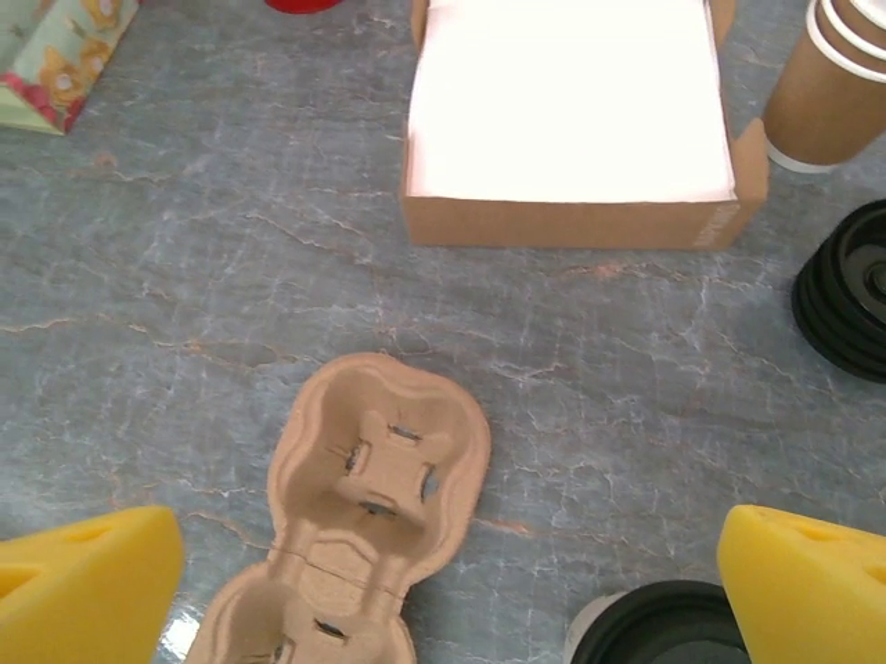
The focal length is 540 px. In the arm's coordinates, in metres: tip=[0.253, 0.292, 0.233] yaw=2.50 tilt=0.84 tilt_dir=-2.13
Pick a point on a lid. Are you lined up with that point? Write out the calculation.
Lid: pixel (663, 627)
Spot straight below the gripper: (484, 542)
Error right in the picture ≈ 0.060 m
Error up in the picture ≈ -0.027 m
Picture right, in the arm's axes = (cos(yaw), sin(yaw)) = (cos(2.50), sin(2.50)) = (-0.801, 0.598)
Picture up, in the arm's axes = (-sin(yaw), cos(yaw)) = (-0.598, -0.801)
Move = error right * picture right + error up * picture up = 0.060 * (-0.801, 0.598) + (-0.027) * (-0.598, -0.801) = (-0.032, 0.058) m
Goal = tip + move = (0.253, 0.292) + (-0.032, 0.058) = (0.221, 0.350) m
Length of the move = sqrt((-0.032)^2 + 0.058^2) = 0.066 m
Lined up (within 0.02 m)? 0.066 >= 0.02, so no
